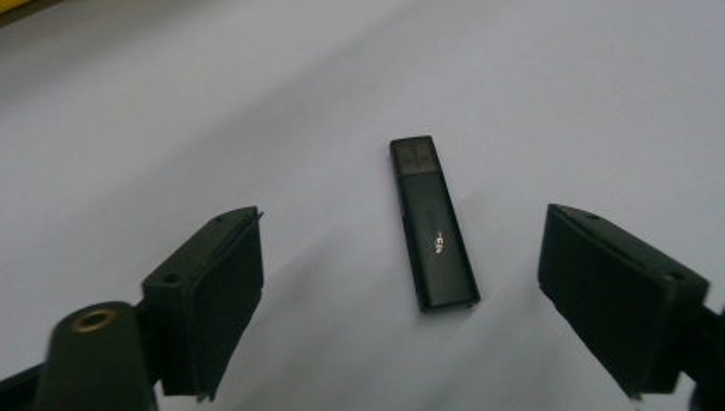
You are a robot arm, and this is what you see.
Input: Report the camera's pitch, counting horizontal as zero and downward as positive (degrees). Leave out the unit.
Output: 65
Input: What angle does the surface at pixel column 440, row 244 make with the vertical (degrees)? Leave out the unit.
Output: 88
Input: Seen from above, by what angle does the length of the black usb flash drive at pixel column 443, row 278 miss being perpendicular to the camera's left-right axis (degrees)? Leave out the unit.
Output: 10
